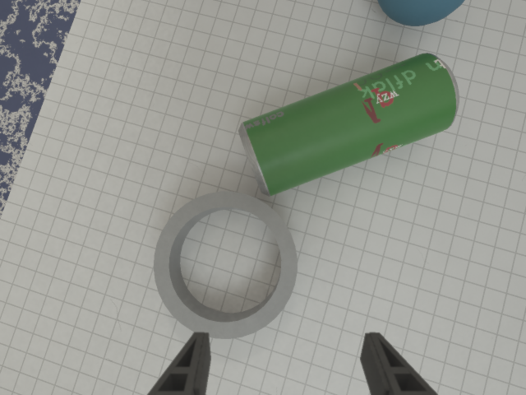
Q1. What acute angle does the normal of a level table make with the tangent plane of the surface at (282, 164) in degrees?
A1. 58

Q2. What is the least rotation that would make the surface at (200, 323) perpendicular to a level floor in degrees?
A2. 90

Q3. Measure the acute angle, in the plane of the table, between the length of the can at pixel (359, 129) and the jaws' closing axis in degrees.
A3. 21

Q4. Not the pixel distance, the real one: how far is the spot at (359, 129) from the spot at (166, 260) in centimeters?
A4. 15

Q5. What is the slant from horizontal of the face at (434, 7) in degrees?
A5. 77

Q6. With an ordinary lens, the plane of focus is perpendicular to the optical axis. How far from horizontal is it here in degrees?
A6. 7

